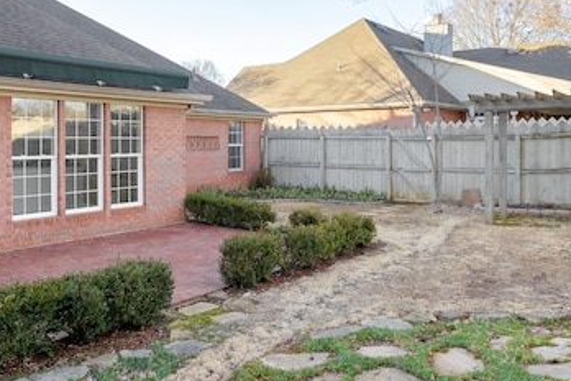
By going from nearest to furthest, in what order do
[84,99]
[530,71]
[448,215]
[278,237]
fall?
[278,237], [84,99], [448,215], [530,71]

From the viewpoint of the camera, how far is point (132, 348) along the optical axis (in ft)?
16.1

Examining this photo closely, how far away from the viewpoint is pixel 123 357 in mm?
4650

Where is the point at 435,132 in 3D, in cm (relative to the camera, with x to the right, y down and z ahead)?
(389, -152, 1452)

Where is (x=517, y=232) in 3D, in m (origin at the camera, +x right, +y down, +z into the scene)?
(4.27, 0.76, 10.38)

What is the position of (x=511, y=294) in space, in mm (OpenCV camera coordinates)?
(2487, 1138, 6274)

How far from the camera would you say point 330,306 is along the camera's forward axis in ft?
19.9

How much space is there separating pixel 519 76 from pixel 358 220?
14.8 meters

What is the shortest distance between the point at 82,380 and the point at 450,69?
20.5 meters

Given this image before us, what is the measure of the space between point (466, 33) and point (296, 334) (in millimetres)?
29253

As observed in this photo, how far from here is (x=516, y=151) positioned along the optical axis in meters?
13.4

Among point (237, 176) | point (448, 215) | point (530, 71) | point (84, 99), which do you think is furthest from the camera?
point (530, 71)

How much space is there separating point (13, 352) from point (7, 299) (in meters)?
0.39

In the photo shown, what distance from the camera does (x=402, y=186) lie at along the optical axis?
15.8m

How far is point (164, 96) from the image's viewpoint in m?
10.9

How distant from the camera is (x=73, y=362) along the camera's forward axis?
4613 mm

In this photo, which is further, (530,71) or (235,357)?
(530,71)

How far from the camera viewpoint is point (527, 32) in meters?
25.2

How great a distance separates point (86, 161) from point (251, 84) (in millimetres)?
16542

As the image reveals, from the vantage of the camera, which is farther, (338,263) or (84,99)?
(84,99)

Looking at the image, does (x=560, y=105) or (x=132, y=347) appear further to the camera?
(x=560, y=105)

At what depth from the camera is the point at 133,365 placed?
4.47 metres

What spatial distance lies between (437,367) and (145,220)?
7934 mm
